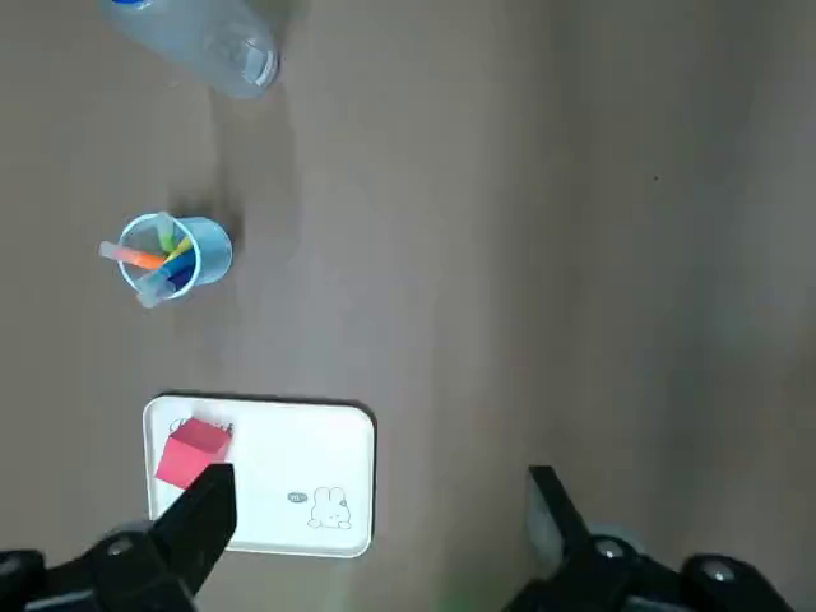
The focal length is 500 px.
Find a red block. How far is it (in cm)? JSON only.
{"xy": [193, 454], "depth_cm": 60.4}
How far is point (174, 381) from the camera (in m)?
0.648
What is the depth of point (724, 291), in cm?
59.6
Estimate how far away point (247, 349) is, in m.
0.636
